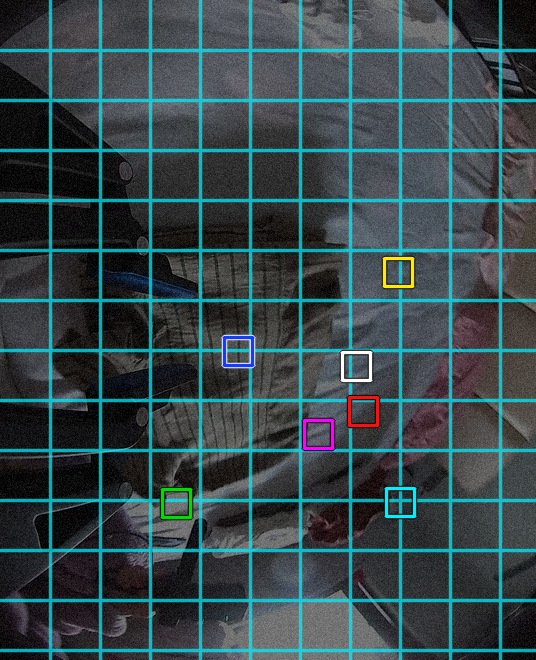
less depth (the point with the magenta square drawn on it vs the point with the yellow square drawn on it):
point with the yellow square drawn on it
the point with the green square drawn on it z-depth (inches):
15.5
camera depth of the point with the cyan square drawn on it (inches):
50.3
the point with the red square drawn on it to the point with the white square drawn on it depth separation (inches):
4.3
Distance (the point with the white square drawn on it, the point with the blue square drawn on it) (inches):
10.2
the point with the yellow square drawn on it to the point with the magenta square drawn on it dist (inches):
13.3
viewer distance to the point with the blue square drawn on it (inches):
9.0
